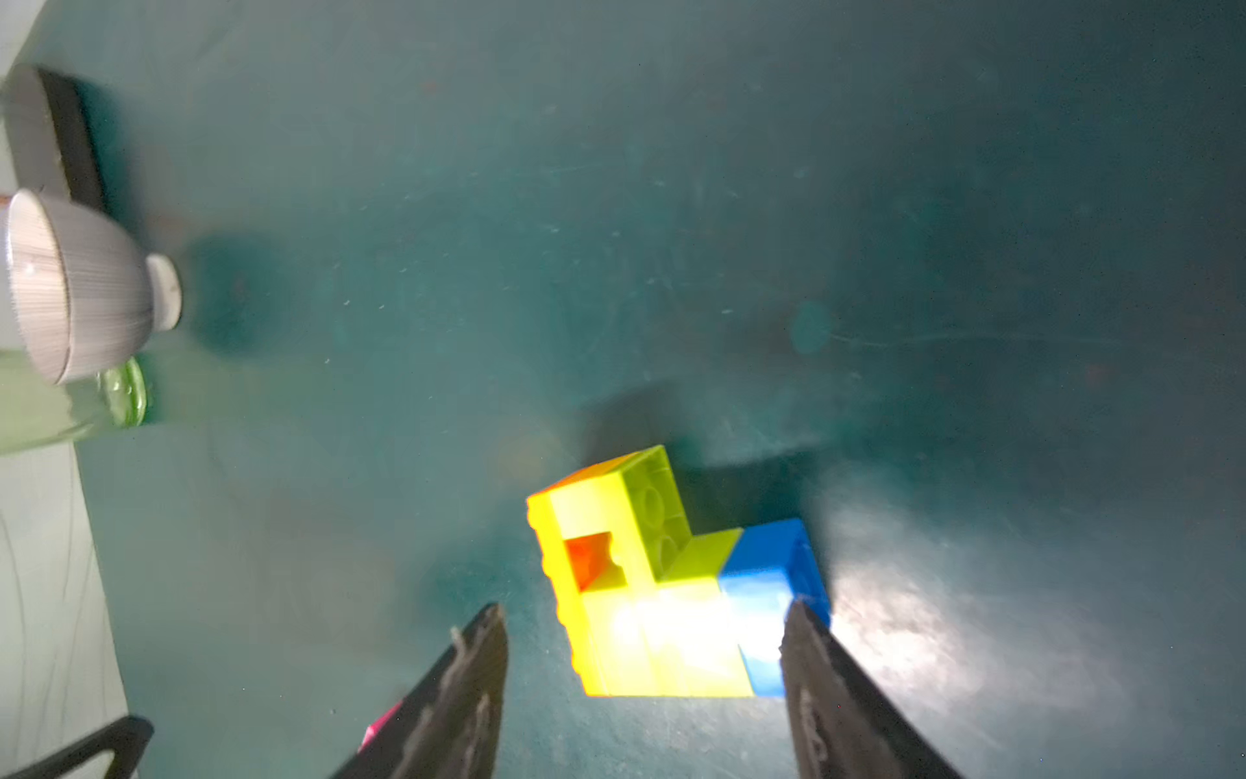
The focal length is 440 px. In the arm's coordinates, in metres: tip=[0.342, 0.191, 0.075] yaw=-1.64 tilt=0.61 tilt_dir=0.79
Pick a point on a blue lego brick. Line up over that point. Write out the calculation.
Blue lego brick: pixel (768, 574)
Spot straight below the gripper: (693, 561)
Error right in the picture: about 0.022 m
Error up in the picture: about 0.005 m, ignoring height (the point only appears below the landing spot because of the viewpoint)
Picture right, in the arm's axes = (cos(yaw), sin(yaw)) = (cos(-1.64), sin(-1.64)) = (-0.069, -0.998)
Picture up, in the arm's axes = (-sin(yaw), cos(yaw)) = (0.998, -0.069)
Move = error right * picture right + error up * picture up = 0.022 * (-0.069, -0.998) + 0.005 * (0.998, -0.069) = (0.003, -0.022) m
Goal = tip + move = (0.342, 0.191) + (0.003, -0.022) = (0.345, 0.169) m
Length of the move = sqrt(0.003^2 + (-0.022)^2) = 0.022 m
Lined up already (within 0.02 m)? 0.022 >= 0.02, so no
